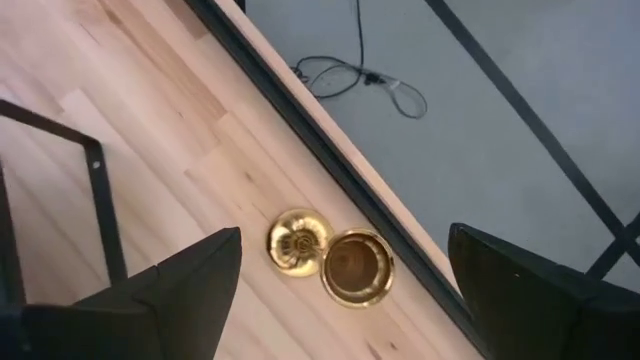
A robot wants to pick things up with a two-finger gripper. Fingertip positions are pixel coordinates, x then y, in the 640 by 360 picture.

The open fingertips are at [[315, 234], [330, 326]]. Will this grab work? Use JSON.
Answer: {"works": false, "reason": "slips"}

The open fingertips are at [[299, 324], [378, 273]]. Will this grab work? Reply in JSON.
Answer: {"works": false, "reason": "finger_hits_object"}

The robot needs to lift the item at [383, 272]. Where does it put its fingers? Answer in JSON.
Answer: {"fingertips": [[315, 299], [363, 219]]}

